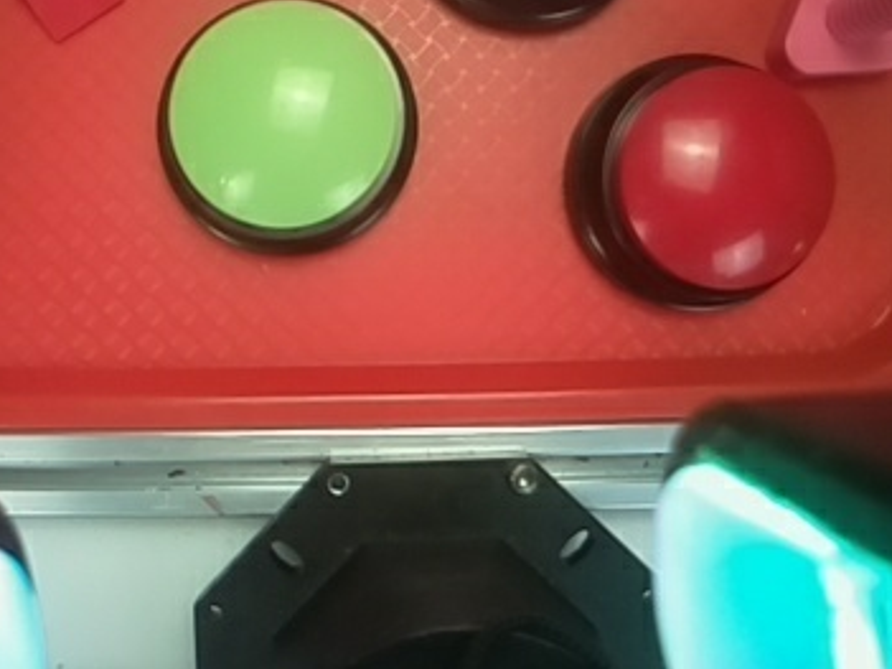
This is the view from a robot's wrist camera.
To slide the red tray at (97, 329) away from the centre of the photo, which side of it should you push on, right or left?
right
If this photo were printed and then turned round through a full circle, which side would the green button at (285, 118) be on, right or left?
left
